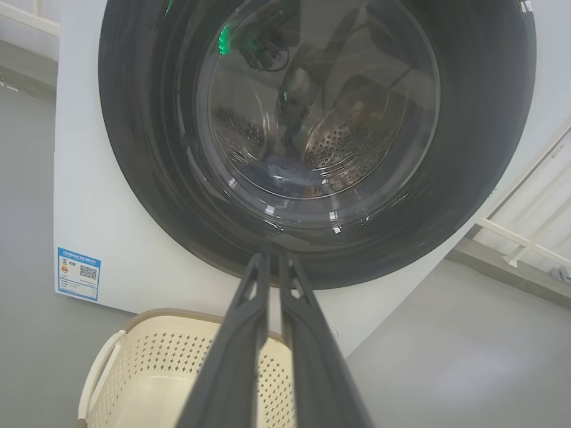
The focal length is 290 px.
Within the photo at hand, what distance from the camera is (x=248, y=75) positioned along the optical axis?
36.3 cm

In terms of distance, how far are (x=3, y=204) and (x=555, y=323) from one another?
2.189 metres

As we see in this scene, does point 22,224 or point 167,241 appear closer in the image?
point 167,241

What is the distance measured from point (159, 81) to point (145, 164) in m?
0.098

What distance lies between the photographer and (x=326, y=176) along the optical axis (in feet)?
1.464

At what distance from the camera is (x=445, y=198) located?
399 mm

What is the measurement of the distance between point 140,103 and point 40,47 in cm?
121.7

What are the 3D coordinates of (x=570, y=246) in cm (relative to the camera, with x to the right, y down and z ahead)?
(138.6, 15.6, 136.0)

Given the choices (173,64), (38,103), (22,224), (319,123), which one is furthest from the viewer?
(38,103)

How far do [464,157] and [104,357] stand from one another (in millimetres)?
507

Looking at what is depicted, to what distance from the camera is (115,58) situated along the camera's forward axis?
0.296 m

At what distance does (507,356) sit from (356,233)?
102.3 centimetres

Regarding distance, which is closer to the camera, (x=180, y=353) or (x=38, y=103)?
(x=180, y=353)

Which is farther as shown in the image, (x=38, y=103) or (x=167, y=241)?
(x=38, y=103)

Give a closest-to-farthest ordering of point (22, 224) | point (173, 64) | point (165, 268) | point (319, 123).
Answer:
point (173, 64)
point (319, 123)
point (165, 268)
point (22, 224)

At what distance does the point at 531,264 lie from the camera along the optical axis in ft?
4.722

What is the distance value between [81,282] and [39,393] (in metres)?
0.175

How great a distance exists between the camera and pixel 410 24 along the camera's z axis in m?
0.320

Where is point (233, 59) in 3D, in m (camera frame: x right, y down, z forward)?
(-0.062, -0.184, 0.350)

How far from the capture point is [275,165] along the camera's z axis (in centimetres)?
43.3

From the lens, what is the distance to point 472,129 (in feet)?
1.165

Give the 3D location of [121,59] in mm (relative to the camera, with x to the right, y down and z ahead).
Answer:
(-167, -157, 295)

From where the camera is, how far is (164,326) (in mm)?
446
